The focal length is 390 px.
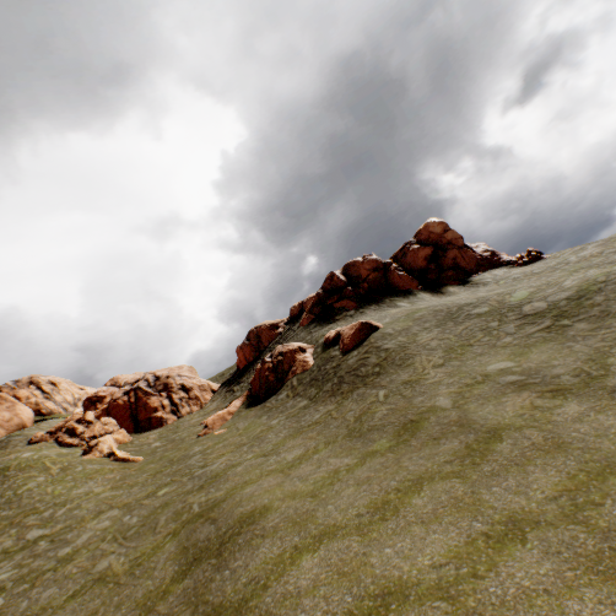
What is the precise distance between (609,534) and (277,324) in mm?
37971

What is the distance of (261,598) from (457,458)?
243 inches

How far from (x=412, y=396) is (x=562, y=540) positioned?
9.74 m

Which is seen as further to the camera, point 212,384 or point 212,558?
point 212,384

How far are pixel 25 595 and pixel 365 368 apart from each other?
16.4 m

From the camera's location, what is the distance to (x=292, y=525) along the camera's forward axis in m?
10.5

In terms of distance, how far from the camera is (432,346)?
67.7 feet

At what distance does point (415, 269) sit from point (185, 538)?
3524 centimetres

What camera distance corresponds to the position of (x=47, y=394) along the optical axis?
60.3m

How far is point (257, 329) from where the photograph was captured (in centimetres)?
4388

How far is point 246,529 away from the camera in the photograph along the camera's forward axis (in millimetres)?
11112

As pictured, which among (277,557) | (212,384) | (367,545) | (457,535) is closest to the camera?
(457,535)

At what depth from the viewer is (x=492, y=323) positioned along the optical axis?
67.9ft

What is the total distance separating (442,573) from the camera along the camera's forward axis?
22.0 ft

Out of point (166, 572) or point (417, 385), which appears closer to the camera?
point (166, 572)

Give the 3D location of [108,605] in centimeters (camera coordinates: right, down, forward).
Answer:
(-558, 839, 1125)

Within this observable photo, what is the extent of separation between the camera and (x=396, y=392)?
17597mm

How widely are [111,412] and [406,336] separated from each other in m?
29.5

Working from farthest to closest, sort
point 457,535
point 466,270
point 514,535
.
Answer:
1. point 466,270
2. point 457,535
3. point 514,535

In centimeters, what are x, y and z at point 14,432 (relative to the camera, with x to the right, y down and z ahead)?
(-2708, 1160, 3755)

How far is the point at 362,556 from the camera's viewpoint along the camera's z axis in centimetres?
802

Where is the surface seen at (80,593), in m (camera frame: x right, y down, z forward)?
(-7.07, 8.93, 12.53)

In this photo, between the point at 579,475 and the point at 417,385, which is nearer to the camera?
the point at 579,475
